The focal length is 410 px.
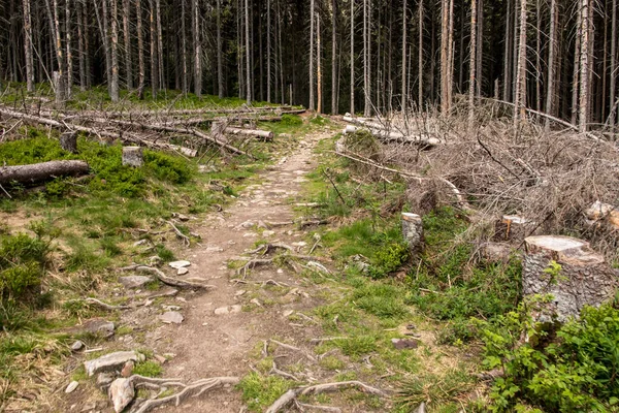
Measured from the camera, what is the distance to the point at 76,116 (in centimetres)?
1288

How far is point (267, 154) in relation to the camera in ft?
52.7

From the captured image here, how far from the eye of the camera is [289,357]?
13.9 ft

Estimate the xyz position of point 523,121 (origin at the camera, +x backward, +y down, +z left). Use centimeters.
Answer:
(-800, -168, -423)

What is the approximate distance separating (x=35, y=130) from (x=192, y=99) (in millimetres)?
18282

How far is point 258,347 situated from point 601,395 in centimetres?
307

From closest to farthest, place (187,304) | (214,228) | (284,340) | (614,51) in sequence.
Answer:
(284,340)
(187,304)
(214,228)
(614,51)

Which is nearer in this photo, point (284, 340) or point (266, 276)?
point (284, 340)

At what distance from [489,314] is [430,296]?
2.43ft

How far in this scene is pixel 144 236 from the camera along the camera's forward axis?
7160 millimetres

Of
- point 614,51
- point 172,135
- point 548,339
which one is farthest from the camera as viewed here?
point 614,51

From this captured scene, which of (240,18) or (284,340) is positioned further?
(240,18)

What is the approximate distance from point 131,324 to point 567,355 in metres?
4.47

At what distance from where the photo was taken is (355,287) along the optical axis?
5719 millimetres

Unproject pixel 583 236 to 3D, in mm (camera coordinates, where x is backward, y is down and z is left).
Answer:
(-5086, 382, -3439)

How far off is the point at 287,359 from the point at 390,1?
35.1m

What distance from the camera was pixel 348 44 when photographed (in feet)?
129

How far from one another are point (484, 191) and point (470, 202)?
0.46 meters

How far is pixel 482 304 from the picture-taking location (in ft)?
15.8

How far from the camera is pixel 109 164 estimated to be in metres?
9.11

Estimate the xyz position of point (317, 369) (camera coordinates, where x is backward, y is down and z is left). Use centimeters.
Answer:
(-406, 163, -8)

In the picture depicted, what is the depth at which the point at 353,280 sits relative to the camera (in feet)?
19.2

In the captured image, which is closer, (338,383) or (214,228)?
(338,383)
